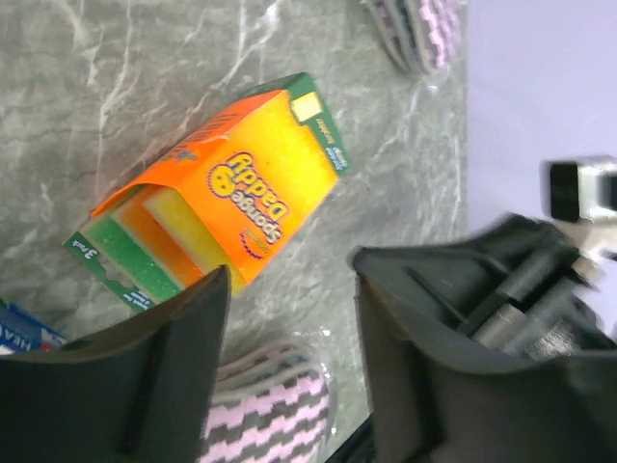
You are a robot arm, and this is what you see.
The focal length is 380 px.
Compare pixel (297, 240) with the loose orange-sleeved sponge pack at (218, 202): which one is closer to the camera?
the loose orange-sleeved sponge pack at (218, 202)
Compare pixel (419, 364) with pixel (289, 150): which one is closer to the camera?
pixel (419, 364)
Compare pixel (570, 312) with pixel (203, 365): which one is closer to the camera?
pixel (203, 365)
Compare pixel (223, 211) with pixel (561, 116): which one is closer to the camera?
pixel (223, 211)
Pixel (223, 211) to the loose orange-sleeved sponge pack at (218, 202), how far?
around 0.006 m
